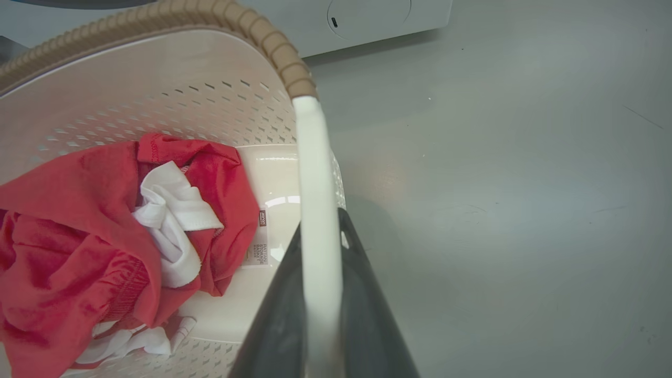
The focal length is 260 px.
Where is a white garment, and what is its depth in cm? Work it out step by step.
Position in the image: (174, 211)
Edges: (156, 167), (199, 271)
Apparent size = sqrt((199 - 156)^2 + (271 - 167)^2) = 113 px
Real size: about 8.7 cm
Distance = focal length * real size / apparent size = 260 * 8.7 / 113 = 20.0 cm
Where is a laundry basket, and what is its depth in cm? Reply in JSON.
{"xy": [182, 69], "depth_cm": 14.4}
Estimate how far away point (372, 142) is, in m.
0.378
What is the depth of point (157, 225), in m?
0.182
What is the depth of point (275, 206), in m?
0.248
